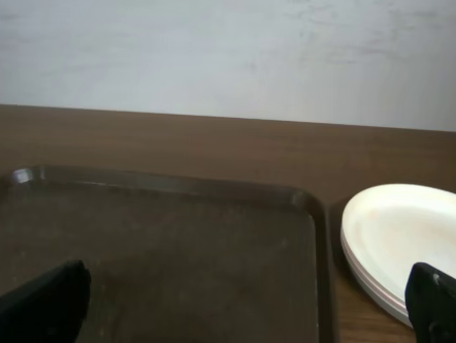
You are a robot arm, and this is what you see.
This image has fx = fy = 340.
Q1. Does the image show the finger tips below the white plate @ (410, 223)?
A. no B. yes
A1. B.

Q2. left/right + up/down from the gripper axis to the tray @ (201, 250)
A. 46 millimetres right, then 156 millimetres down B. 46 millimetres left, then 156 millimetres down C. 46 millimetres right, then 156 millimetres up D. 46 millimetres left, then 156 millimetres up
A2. B.

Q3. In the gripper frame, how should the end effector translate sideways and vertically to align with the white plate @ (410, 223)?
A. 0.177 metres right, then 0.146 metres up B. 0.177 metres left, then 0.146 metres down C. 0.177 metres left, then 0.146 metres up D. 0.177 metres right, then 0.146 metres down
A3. D.

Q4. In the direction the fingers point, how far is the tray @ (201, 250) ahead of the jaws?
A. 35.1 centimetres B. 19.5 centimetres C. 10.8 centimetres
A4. B.

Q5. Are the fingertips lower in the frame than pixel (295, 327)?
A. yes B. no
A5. B.

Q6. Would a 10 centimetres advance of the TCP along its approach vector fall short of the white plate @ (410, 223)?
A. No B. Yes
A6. B.

